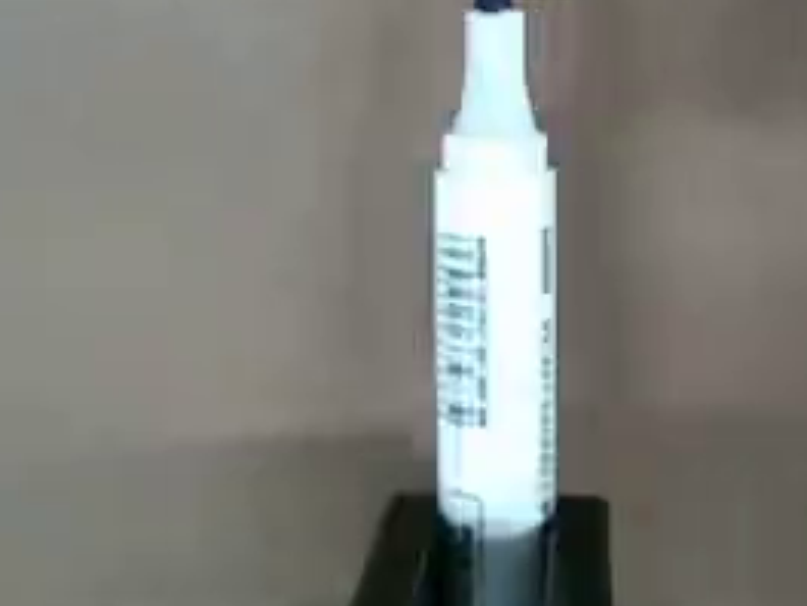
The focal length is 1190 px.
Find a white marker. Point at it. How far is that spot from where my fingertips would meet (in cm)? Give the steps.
Where the fingertips would meet: at (502, 561), depth ≈ 15.6 cm
White marker: at (493, 175), depth ≈ 13.8 cm
Ahead = object depth − fingertip depth = 13.8 − 15.6 = -1.8 cm
Right of the fingertips ≈ 0.0 cm
Down from the fingertips ≈ -5.1 cm
Straight-line distance = √(ahead² + right² + down²) = √((-1.8)² + 0.0² + (-5.1)²) = 5.4 cm
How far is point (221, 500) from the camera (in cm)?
18.8
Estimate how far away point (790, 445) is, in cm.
18.6
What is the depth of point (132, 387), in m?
0.184
